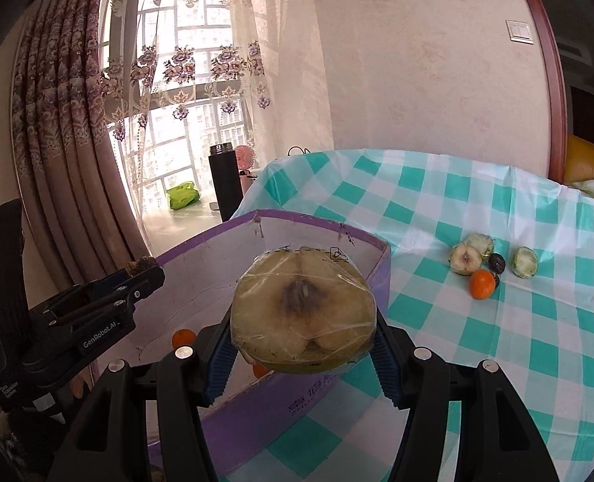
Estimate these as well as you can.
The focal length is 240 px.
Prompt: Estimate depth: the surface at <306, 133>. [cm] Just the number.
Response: 95.1

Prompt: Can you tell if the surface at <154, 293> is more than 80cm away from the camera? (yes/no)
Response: No

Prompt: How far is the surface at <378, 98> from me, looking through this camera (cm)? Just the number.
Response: 86.1

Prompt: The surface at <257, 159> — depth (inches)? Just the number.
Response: 48.9

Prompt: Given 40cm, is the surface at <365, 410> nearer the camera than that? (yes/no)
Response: Yes

